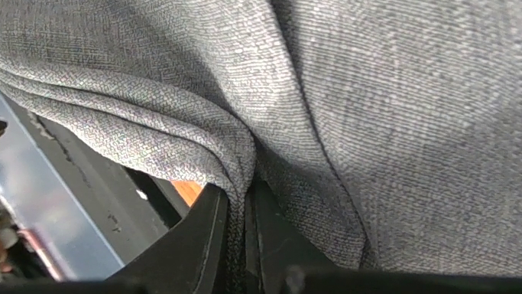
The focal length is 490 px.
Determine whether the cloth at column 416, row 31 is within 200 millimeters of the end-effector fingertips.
yes
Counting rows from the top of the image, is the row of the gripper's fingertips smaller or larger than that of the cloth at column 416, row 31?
larger
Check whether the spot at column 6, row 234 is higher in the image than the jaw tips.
no
